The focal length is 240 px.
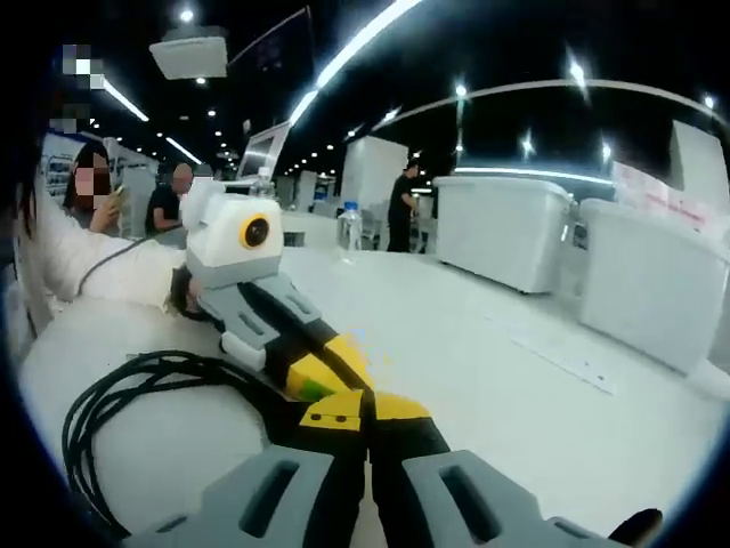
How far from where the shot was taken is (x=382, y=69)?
242.7 centimetres

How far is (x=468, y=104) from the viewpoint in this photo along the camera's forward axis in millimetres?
2854

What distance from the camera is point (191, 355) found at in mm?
130

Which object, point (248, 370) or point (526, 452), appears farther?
point (248, 370)

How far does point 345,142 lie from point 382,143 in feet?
2.867

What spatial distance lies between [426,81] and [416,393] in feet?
12.334

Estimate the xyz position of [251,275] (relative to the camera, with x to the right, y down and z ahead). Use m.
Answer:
(-0.099, 0.001, 0.174)

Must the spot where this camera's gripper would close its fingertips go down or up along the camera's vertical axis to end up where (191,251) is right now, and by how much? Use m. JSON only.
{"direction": "up", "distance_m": 0.073}

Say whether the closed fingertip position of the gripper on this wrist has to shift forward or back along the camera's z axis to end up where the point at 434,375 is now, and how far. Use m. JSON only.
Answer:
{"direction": "forward", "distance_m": 0.061}

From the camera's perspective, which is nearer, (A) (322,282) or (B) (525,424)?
(B) (525,424)

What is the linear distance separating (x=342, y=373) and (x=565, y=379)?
0.230 meters

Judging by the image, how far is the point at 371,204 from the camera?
4.758 m

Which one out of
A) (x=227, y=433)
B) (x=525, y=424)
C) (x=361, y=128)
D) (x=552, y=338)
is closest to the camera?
(x=227, y=433)

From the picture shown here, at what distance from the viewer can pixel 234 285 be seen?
0.162 meters

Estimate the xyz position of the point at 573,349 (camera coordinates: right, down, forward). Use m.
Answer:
(0.280, 0.107, 0.246)

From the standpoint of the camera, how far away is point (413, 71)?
237.8 centimetres

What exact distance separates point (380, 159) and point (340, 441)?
17.039 ft

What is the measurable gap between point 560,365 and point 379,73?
3.766m

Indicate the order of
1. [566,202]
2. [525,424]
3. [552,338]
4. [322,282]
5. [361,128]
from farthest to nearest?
[361,128] > [566,202] > [322,282] > [552,338] > [525,424]

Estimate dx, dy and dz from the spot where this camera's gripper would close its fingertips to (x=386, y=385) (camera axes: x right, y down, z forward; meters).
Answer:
(-0.004, 0.028, 0.040)

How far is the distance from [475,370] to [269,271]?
204 mm

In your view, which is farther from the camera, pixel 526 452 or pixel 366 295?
pixel 366 295

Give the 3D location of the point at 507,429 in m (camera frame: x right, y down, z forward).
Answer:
(0.091, 0.108, 0.124)

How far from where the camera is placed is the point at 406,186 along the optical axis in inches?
120.75

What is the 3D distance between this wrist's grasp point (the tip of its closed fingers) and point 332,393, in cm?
4.0

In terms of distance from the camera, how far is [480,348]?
0.796 ft

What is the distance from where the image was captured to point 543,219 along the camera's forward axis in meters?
0.452
